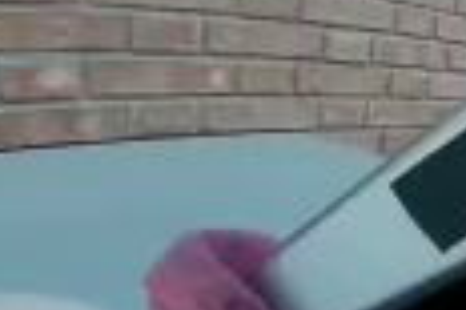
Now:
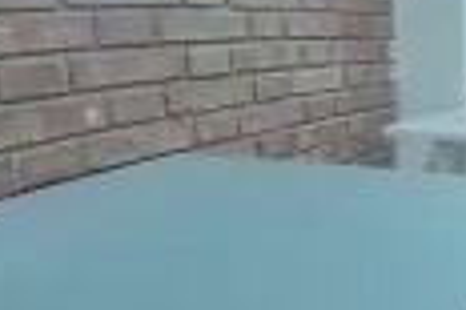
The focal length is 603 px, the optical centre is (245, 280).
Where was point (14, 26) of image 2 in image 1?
out of view
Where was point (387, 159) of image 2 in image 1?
out of view
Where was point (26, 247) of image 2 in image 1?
[112, 192]
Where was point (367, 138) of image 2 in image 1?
out of view
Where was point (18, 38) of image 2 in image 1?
out of view
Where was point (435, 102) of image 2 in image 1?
out of view
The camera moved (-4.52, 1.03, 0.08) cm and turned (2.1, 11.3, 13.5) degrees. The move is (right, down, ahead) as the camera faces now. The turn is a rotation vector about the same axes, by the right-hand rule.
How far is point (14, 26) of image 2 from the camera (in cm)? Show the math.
In image 1: out of view, so can't triangulate
Estimated depth ≈ 65.2 cm
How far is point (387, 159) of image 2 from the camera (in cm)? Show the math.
In image 1: out of view, so can't triangulate
Estimated depth ≈ 148.7 cm
